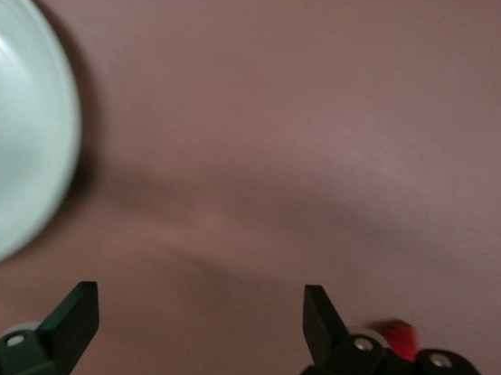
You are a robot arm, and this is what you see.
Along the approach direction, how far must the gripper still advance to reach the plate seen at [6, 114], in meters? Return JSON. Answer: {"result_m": 0.062}
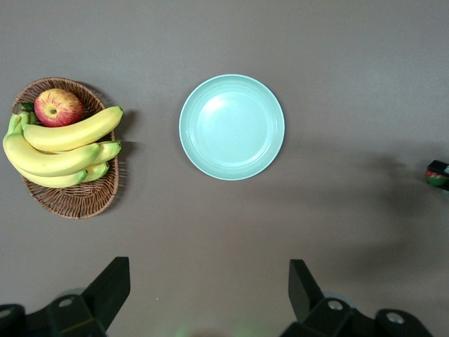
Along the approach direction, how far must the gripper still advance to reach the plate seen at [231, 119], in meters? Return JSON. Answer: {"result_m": 0.377}
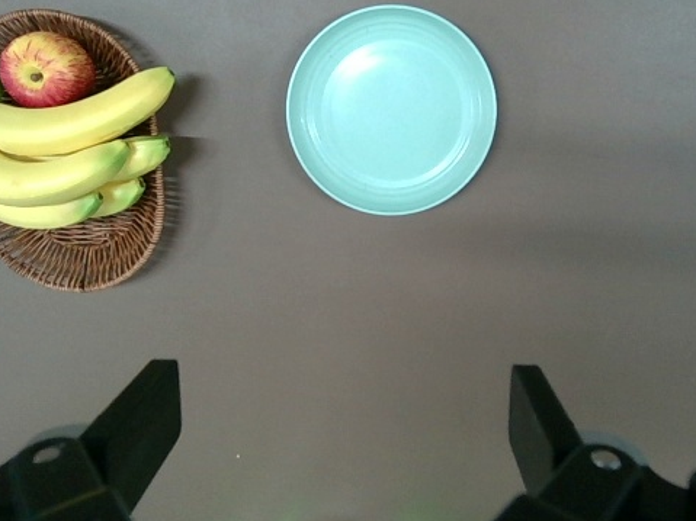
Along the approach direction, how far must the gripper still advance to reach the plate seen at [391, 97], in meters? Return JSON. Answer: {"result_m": 0.397}
